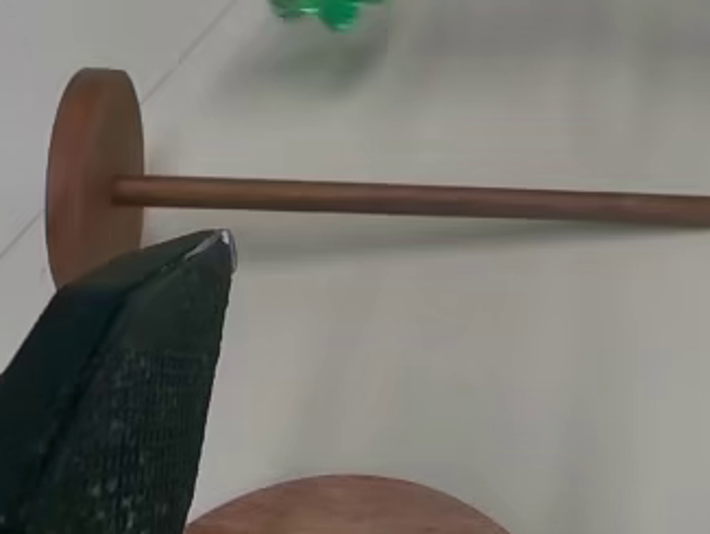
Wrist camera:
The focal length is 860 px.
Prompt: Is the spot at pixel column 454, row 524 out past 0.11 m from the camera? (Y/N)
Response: Y.

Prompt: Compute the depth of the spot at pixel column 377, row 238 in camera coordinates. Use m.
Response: 0.342

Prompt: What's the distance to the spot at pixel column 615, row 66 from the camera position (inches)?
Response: 16.1

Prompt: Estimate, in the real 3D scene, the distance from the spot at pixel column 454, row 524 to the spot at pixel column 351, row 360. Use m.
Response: 0.075

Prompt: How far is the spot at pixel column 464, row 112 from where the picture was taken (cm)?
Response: 39.7

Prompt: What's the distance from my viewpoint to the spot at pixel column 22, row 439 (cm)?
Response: 6.5

